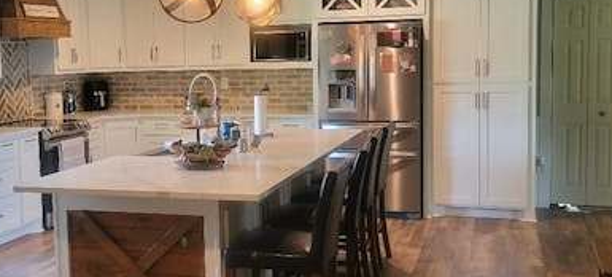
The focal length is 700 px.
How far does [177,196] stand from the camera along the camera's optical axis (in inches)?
116

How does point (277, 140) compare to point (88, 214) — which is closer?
point (88, 214)

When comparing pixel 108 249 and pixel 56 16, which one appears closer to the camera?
pixel 108 249

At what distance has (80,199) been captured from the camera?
3.21m

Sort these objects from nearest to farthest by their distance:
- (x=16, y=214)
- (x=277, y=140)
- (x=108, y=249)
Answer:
(x=108, y=249)
(x=277, y=140)
(x=16, y=214)

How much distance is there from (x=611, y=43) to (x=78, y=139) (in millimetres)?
4817

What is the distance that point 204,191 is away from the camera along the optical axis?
2938mm

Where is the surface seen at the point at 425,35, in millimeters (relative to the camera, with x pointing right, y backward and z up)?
(1027, -6189, 894)

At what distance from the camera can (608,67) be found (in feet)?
21.4

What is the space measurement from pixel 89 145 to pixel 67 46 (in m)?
1.01

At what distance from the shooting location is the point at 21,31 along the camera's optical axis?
5.64 m

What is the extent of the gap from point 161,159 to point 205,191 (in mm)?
1007

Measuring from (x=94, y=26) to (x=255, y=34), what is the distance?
1645 mm

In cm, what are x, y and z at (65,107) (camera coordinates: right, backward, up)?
(-245, -694, 31)

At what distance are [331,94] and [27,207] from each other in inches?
111

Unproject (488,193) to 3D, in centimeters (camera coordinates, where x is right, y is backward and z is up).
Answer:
(158, -634, -47)

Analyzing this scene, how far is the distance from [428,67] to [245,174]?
10.9 feet

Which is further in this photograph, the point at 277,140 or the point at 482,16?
the point at 482,16

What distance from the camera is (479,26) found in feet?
20.2

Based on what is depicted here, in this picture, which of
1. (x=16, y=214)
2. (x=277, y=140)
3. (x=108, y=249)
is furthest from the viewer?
(x=16, y=214)

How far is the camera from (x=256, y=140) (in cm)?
436

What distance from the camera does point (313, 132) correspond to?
5.14 meters

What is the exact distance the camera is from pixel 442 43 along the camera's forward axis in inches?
246
